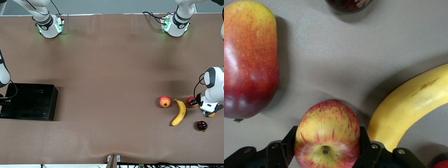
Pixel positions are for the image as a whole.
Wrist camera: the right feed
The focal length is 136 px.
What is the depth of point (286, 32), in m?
0.16
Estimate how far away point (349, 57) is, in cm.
16.8
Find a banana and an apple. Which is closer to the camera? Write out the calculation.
Banana: at (413, 105), depth ≈ 13.9 cm
Apple: at (327, 135), depth ≈ 11.6 cm
Compare the depths: 11.6 < 13.9
Closer to the camera: apple
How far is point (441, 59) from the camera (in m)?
0.17
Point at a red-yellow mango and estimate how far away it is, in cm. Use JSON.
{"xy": [248, 59], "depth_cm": 12.0}
